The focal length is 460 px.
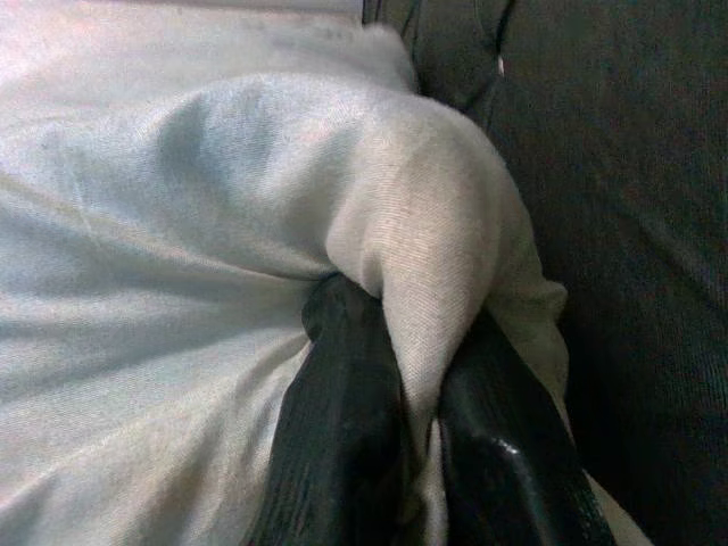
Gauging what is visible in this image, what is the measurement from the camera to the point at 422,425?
0.203ft

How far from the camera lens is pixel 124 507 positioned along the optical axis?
0.075 m

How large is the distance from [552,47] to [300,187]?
20.8 centimetres

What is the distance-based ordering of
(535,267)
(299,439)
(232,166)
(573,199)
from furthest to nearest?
(573,199)
(535,267)
(232,166)
(299,439)

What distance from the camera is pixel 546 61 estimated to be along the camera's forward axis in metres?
0.238

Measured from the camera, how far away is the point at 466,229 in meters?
0.064

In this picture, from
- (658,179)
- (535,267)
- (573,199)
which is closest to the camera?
(535,267)

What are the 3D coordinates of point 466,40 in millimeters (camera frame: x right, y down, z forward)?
(77, -171, 351)

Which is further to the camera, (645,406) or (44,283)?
(645,406)

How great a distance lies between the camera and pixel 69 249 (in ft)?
0.312

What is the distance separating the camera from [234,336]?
0.340 ft

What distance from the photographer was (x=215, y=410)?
87mm

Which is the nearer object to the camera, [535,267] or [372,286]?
[372,286]

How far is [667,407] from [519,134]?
164mm

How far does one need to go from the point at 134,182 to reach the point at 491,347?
0.071 metres

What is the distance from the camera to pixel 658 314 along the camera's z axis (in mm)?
163

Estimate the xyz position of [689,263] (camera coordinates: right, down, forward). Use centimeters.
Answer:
(10.4, -0.1, 15.0)

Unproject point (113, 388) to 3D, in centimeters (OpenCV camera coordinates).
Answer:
(-5.1, 2.5, 9.4)

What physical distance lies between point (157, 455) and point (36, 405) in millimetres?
32

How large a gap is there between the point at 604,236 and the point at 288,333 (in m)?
0.148

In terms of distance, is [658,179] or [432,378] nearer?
[432,378]

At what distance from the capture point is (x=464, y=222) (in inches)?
2.54

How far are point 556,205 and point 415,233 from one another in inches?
7.23
